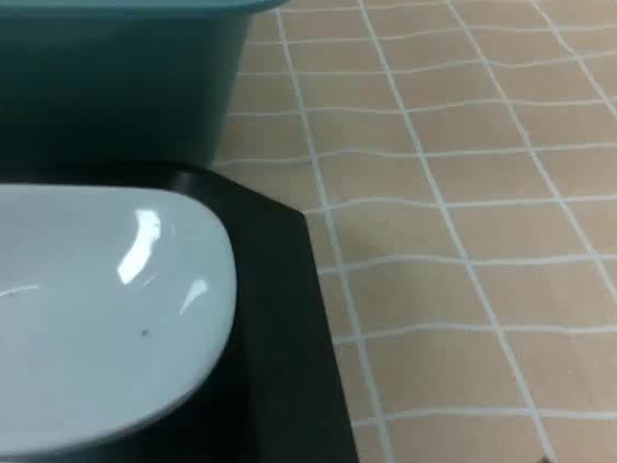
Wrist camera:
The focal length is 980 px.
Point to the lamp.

No lamp in view, so I can't say.

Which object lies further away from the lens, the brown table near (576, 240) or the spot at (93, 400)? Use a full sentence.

Looking at the brown table near (576, 240) and the spot at (93, 400), the one further back is the brown table near (576, 240).

